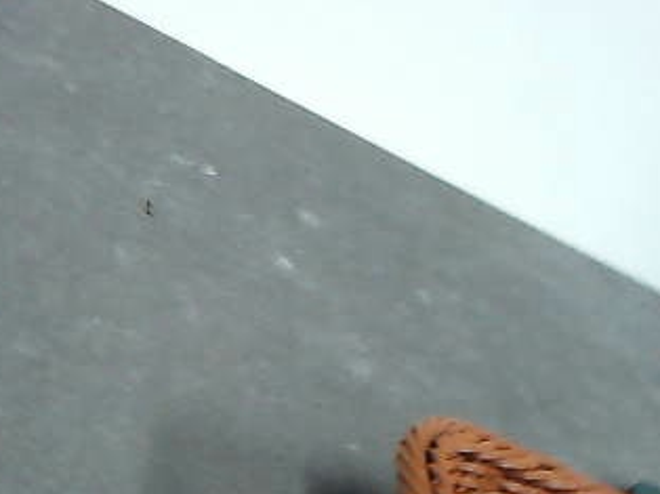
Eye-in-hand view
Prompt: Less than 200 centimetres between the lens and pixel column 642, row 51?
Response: Yes

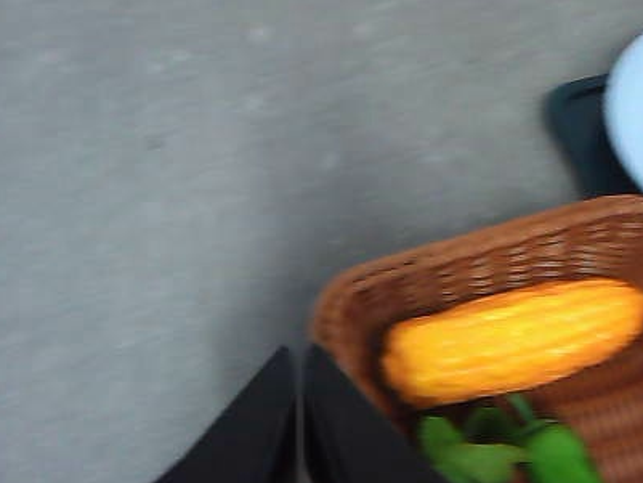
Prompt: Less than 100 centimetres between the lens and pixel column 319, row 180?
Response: Yes

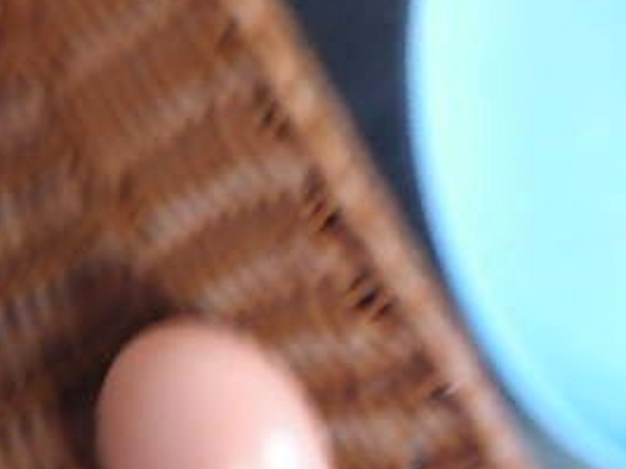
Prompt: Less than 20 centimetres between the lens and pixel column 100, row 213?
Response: No

